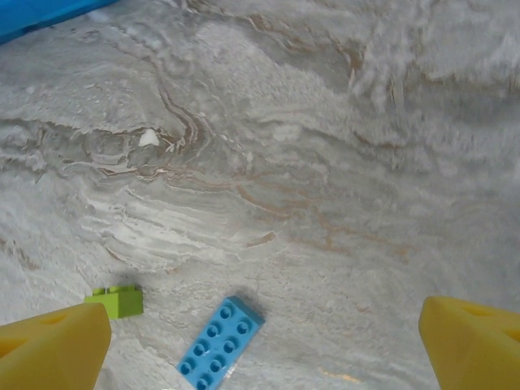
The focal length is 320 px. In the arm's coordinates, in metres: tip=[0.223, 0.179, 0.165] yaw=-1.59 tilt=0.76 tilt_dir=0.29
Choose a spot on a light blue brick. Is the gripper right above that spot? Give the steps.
Light blue brick: pixel (233, 325)
Where the gripper would land: (320, 296)
Error right in the image: about -0.060 m
Error up in the image: about -0.019 m
Image right, in the arm's axes = (cos(yaw), sin(yaw)) = (cos(-1.59), sin(-1.59)) = (-0.019, -1.000)
Image up, in the arm's axes = (-sin(yaw), cos(yaw)) = (1.000, -0.019)
Move = error right * image right + error up * image up = -0.060 * (-0.019, -1.000) + (-0.019) * (1.000, -0.019) = (-0.018, 0.060) m
Target = tip + move = (0.223, 0.179) + (-0.018, 0.060) = (0.205, 0.239) m
Length of the move = sqrt((-0.018)^2 + 0.060^2) = 0.063 m
Lined up (within 0.02 m)? 0.063 >= 0.02, so no
